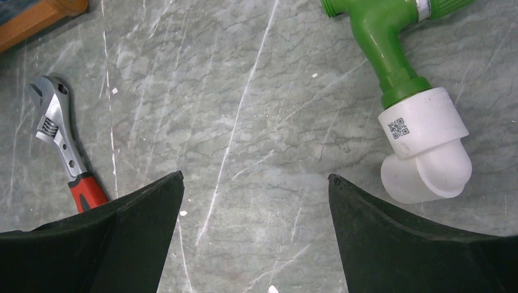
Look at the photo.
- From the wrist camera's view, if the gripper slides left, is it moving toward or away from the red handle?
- toward
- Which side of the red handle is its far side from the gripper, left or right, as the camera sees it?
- left
